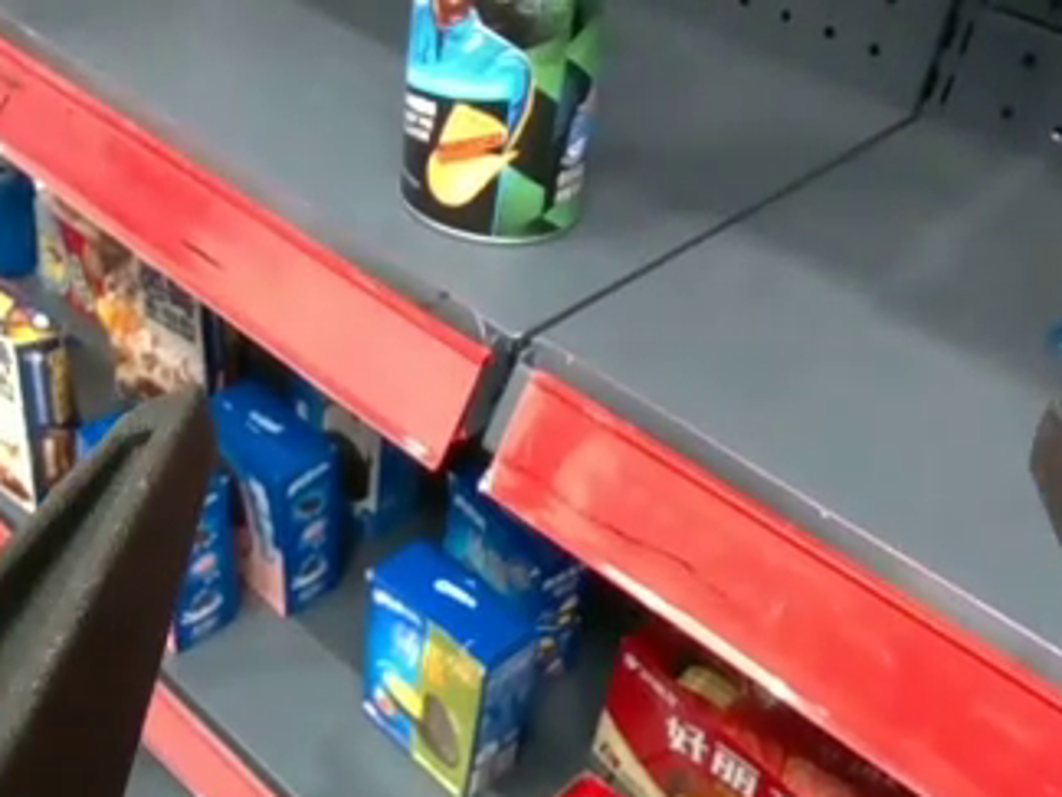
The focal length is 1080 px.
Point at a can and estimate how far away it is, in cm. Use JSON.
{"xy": [493, 50], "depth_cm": 32.8}
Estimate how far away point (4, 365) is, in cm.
68.1
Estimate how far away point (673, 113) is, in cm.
47.1
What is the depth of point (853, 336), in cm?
35.7
